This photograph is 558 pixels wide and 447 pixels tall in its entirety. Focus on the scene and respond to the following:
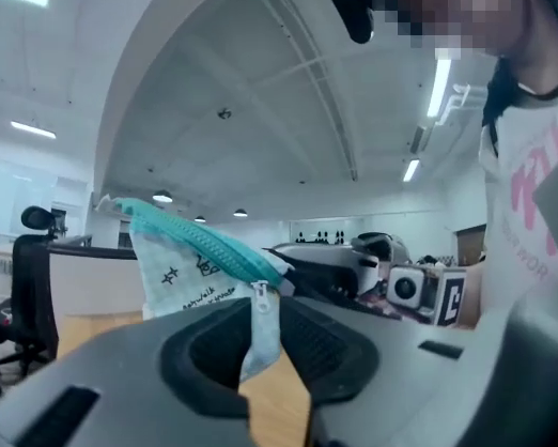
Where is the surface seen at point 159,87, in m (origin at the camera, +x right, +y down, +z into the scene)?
(-1.876, -2.225, 1.701)

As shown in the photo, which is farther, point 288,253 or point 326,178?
point 326,178

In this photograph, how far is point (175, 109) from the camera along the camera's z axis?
2.22 m

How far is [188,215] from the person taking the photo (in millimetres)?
6123

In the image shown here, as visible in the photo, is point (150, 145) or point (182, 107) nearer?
point (182, 107)

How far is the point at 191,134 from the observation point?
9.496 feet

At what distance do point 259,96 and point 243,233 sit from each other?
4.87m

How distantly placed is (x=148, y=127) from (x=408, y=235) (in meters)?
7.36

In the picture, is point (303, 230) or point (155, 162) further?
point (303, 230)

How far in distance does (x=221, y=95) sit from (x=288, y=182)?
137.02 inches

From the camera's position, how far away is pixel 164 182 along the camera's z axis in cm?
457.8

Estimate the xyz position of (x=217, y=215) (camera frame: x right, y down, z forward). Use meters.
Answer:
(-2.558, -0.332, 6.413)

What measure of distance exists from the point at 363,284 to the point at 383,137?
13.693ft

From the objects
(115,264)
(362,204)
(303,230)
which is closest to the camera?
(115,264)

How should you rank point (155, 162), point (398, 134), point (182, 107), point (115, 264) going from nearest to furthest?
point (115, 264) → point (182, 107) → point (398, 134) → point (155, 162)

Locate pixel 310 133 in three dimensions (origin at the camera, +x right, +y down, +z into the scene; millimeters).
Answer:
(703, -1930, 3175)

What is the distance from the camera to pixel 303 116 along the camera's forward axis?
107.05 inches

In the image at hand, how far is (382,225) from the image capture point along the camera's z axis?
471.7cm

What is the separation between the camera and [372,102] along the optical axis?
2.21 meters

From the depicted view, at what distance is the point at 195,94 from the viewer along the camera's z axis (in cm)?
202.8

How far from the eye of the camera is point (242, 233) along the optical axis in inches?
247.23

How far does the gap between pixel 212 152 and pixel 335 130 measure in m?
2.86

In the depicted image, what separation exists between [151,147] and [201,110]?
1770 millimetres
